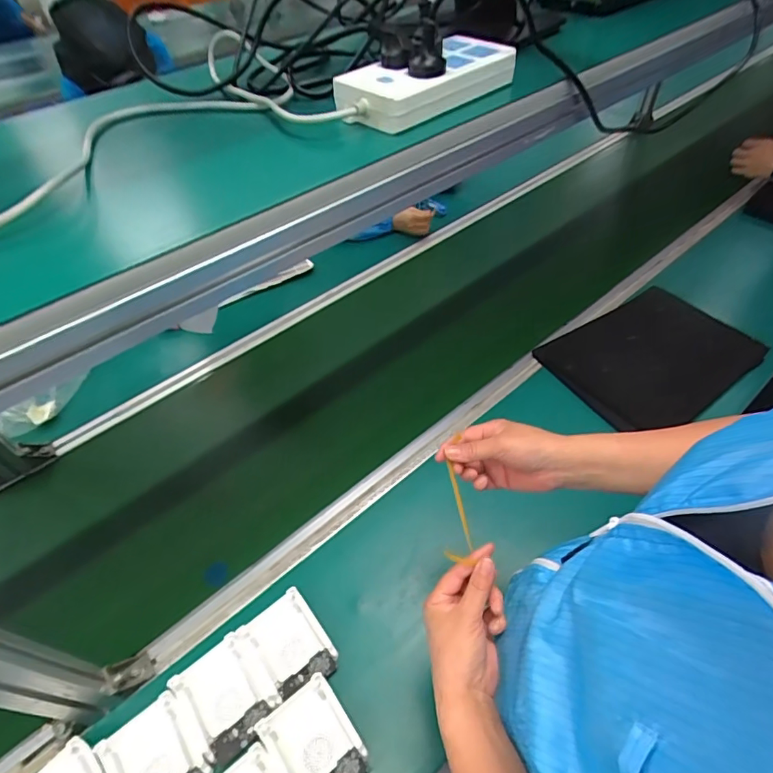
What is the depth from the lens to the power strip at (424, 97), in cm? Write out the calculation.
Opposite edges: (339, 109), (515, 48)
Real span across the view ≈ 19.0 cm
Apparent span = sqrt((515 - 339)^2 + (109 - 48)^2) = 186 px
Focal length ≈ 470 px
Distance from the camera = focal length * real span / apparent span = 470 * 19.0 / 186 = 48.0 cm
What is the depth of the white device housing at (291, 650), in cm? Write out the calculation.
Opposite edges: (274, 602), (328, 676)
Real span across the view ≈ 11.8 cm
Apparent span = sqrt((328 - 274)^2 + (676 - 602)^2) = 92 px
Distance from the camera = focal length * real span / apparent span = 470 * 11.8 / 92 = 60.3 cm
